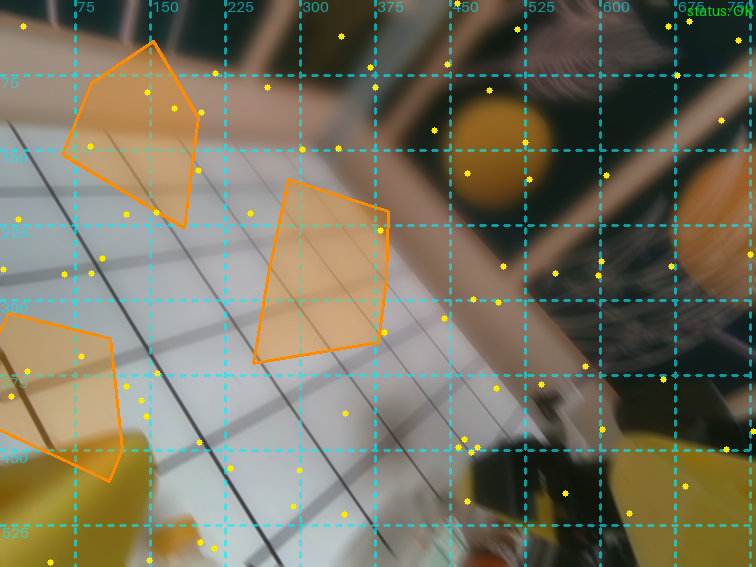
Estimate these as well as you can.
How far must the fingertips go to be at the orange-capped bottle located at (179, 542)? 0.28 m
